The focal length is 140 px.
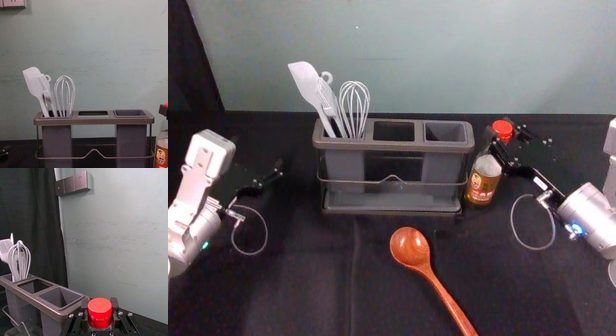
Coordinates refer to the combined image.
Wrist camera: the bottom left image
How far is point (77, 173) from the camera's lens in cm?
80.2

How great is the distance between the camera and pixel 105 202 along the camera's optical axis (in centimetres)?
72.9

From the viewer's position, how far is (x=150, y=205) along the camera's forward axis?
23.49 inches

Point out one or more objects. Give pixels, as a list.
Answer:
- red cap [99,310]

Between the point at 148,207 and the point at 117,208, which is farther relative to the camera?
the point at 117,208

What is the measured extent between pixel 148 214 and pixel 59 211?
1.855ft

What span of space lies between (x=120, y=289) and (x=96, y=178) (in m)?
0.626

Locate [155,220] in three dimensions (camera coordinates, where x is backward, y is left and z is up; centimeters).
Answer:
(-59.4, -31.7, 13.9)

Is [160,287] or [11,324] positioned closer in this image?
[11,324]

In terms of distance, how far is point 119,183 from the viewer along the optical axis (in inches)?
26.10

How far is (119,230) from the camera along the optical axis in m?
0.712

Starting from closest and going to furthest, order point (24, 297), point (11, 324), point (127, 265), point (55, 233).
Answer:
point (24, 297) < point (11, 324) < point (127, 265) < point (55, 233)

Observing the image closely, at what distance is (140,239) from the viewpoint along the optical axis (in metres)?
0.653

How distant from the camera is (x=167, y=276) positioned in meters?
0.604

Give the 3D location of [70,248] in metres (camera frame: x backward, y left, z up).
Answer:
(-0.957, 0.094, 0.028)

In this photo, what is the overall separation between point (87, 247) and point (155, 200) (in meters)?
0.442

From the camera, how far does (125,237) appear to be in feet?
2.286

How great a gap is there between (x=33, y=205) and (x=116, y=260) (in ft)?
1.979
